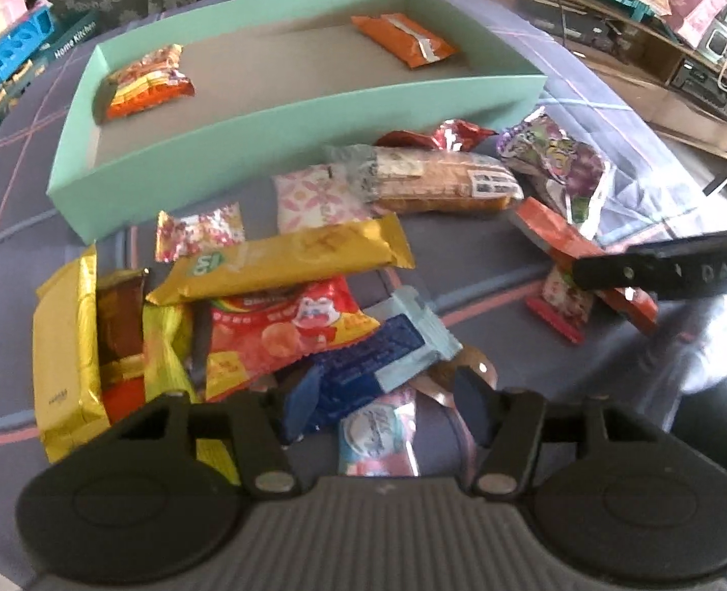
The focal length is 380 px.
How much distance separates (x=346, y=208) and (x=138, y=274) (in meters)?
0.136

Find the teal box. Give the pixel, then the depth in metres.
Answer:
(259, 138), 0.214 metres

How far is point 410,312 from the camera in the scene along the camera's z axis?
0.192m

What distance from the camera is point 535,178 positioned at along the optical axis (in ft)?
0.818

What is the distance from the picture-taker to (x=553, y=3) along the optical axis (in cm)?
72.0

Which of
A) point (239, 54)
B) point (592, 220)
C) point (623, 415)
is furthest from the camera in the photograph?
point (239, 54)

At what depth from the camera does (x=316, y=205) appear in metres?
0.228

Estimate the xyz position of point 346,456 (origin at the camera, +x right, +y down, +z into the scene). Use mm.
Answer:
(-8, 70, 155)

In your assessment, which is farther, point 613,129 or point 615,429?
point 613,129

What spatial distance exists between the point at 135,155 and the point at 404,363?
19.0 cm

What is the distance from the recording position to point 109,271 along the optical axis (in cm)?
20.8

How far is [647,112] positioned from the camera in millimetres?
940

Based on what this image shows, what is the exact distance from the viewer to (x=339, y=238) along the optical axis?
17.8 centimetres

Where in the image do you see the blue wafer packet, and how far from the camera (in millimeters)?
(375, 356), 172 millimeters

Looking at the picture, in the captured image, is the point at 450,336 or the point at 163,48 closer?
the point at 450,336

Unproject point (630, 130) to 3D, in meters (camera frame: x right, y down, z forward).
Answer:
(0.316, -0.195, 0.336)

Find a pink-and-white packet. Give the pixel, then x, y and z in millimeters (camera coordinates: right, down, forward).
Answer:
(375,437), at (5, 62, 157)

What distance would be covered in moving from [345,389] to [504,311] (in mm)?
108

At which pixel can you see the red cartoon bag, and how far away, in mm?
(289,331), 167 mm

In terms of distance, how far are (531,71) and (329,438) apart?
32.1 centimetres

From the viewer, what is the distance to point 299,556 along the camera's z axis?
45mm
